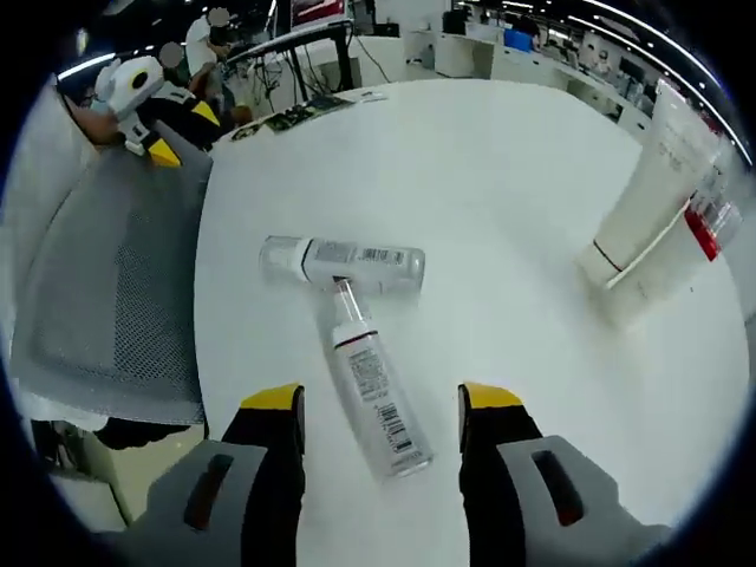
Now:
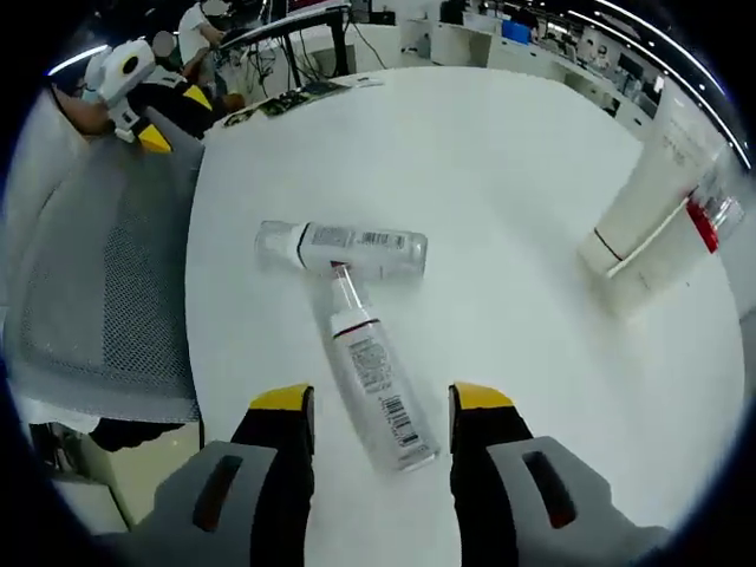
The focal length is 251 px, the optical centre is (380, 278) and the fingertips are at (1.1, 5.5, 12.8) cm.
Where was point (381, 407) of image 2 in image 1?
[376, 414]
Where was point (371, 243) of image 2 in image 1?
[371, 259]
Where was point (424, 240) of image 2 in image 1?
[422, 255]
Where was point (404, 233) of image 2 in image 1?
[403, 249]
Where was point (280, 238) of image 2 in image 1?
[284, 252]
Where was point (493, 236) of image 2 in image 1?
[491, 249]
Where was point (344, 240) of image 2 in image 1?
[345, 256]
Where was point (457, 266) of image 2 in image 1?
[455, 279]
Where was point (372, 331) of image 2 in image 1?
[371, 342]
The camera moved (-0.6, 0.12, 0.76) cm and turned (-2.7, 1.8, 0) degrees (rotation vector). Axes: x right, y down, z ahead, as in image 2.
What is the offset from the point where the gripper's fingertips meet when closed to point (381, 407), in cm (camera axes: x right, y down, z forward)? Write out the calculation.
Same point in image 1: (376, 414)
Lens distortion: small
With the camera's turn undone = (376, 414) rotated by (2.7, -1.8, 0) degrees = (368, 399)
Disparity in x = 368 - 381 = -13 px
Pixels from centre = 368 - 380 = -12 px
Depth = (focal length * move right - pixels from centre * move ahead) / disparity = (251 * (-0.6) - (-12) * 0.76) / (-13) = (-150.6 - (-9.12)) / (-13) = -141.48 / (-13) = 10.9 cm
Right of the camera ~ 0.0 cm
Down from the camera ~ 6.2 cm
Offset = (right, down, depth) - fingertips = (0.0, 6.2, 10.9) - (1.1, 5.5, 12.8) = (-1.1, 0.7, -1.9) cm
Between the fingers? yes
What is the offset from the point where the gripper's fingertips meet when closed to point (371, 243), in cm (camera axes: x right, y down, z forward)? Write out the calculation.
Same point in image 1: (371, 259)
Lens distortion: small
With the camera's turn undone = (371, 259) rotated by (2.7, -1.8, 0) degrees = (363, 247)
Disparity in x = 363 - 371 = -8 px, too small to triangulate
Depth ~ 16.2 cm
Right of the camera = (x - centre x) * depth / focal length = (371 - 380) * 16.2 / 251 = -0.6 cm
Down from the camera = (y - centre y) * depth / focal length = (243 - 278) * 16.2 / 251 = -2.3 cm
Offset = (right, down, depth) - fingertips = (-0.6, -2.3, 16.2) - (1.1, 5.5, 12.8) = (-1.7, -7.8, 3.4) cm
Between the fingers? no
